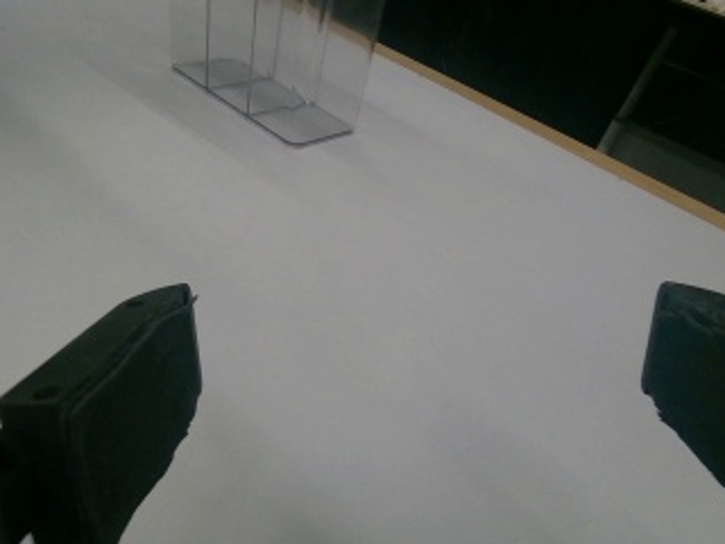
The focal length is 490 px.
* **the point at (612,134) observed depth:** 150.9 centimeters.
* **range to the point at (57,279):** 17.9 centimeters.
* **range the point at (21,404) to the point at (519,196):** 30.3 centimeters.
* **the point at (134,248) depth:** 20.1 centimeters.
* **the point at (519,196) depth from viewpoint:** 31.7 centimeters.
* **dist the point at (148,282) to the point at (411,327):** 10.4 centimeters.
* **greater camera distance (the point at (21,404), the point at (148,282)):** The point at (148,282).
